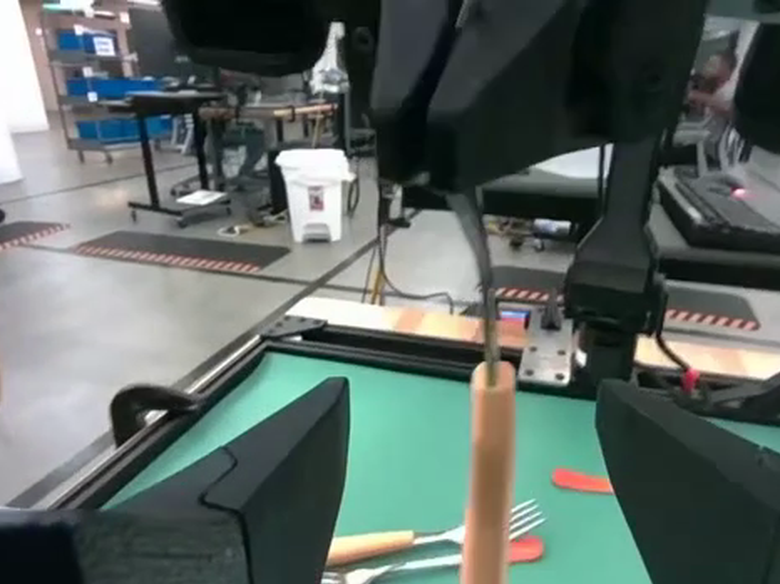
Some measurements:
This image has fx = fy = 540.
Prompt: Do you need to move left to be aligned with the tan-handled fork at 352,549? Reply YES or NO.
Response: YES

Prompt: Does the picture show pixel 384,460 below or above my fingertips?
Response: below

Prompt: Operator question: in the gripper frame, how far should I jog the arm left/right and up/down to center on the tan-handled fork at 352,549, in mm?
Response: left 59 mm and down 215 mm

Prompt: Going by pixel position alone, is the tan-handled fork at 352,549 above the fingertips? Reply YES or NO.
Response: NO

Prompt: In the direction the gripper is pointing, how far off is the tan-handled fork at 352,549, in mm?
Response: around 181 mm

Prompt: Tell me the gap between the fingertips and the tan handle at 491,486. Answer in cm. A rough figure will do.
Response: around 2 cm

